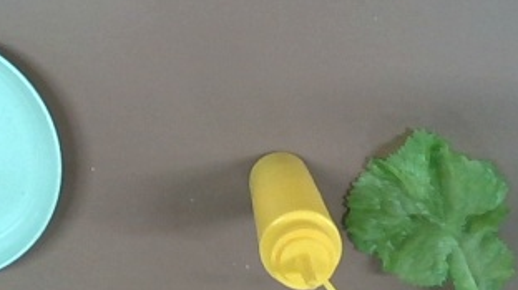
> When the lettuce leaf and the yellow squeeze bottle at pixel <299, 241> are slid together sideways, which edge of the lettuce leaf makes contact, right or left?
Left.
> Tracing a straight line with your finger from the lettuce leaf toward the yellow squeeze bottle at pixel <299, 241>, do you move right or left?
Left.
